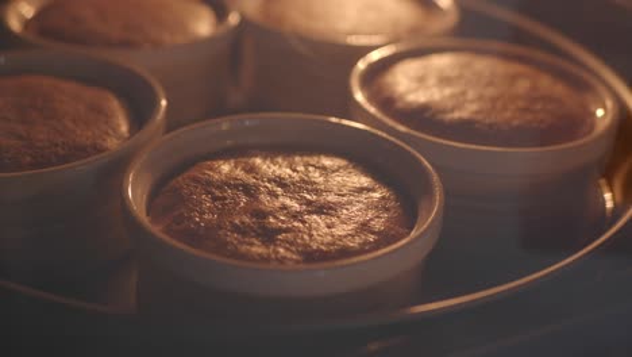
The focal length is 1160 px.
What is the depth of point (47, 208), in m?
0.341
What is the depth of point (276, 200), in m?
0.338
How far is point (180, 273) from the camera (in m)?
0.308
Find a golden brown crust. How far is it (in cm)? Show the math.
Position in the image: (280, 207)
Edge pixels: (150, 204), (412, 212)
Size in pixels = sqrt((412 - 150)^2 + (212 - 204)^2) = 262 px
Actual size: about 7.6 cm
Depth = focal length * actual size / size in pixels = 1160 * 7.6 / 262 = 33.6 cm
